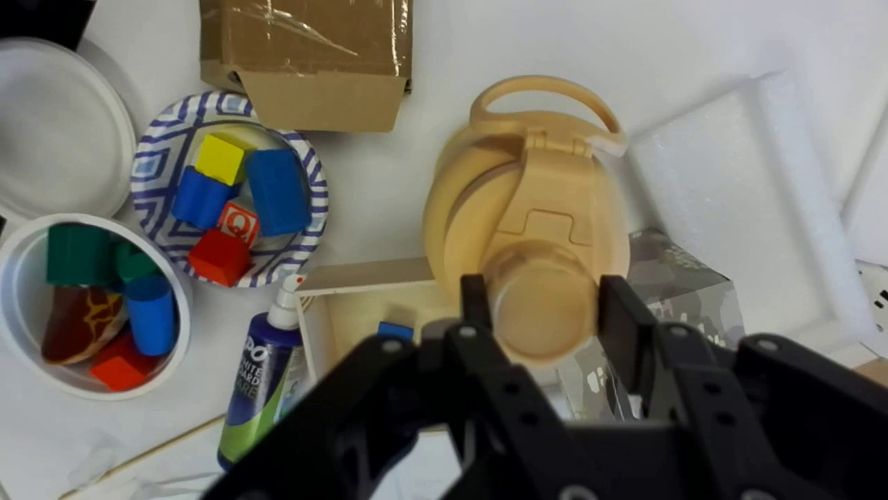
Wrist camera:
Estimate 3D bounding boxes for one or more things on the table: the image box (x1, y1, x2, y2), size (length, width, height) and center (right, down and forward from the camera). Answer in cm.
patterned paper plate: [131, 91, 329, 288]; [14.4, 13.6, 3.4]; [-15.9, -4.4, 39.4] cm

